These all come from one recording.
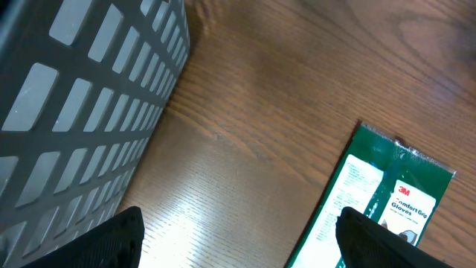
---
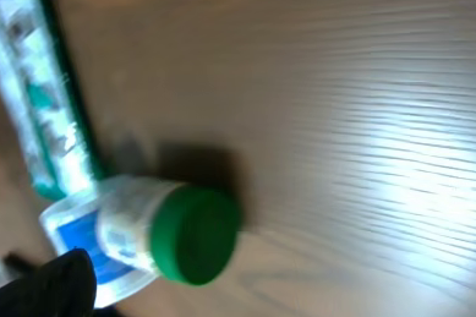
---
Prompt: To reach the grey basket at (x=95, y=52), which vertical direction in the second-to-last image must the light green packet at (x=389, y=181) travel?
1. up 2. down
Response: 1. up

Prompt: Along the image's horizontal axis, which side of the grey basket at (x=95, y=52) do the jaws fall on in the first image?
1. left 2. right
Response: 2. right

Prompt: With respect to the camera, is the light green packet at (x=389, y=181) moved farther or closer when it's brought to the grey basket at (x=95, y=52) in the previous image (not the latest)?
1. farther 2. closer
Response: 2. closer

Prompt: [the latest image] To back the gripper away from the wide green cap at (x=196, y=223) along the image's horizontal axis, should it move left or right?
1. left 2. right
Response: 2. right

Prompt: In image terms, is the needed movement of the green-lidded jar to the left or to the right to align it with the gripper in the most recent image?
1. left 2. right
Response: 2. right

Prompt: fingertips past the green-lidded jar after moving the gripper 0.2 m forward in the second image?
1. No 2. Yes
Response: 2. Yes

